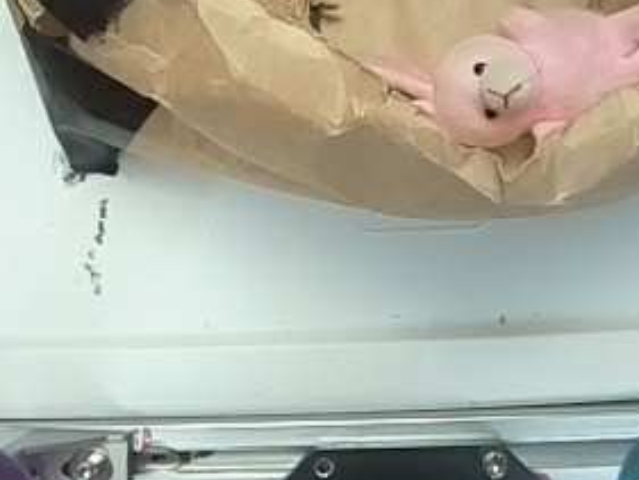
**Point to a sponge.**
no sponge visible

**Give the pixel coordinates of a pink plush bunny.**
(530, 71)

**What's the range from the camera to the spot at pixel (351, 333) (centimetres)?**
27.9

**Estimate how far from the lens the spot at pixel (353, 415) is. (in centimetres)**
27.8

